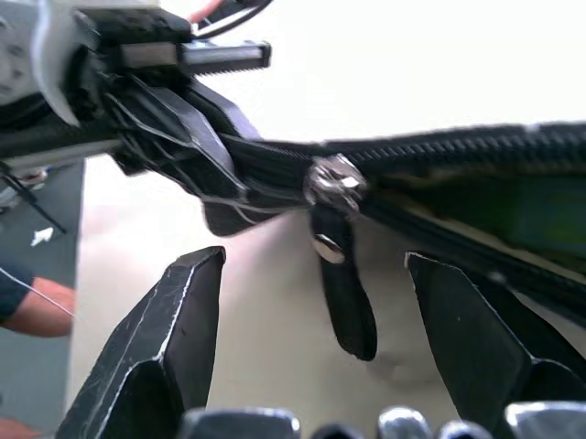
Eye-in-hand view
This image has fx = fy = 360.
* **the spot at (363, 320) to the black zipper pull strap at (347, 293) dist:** 10 mm.
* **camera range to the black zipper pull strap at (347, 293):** 90 mm.
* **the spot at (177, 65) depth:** 124 mm.
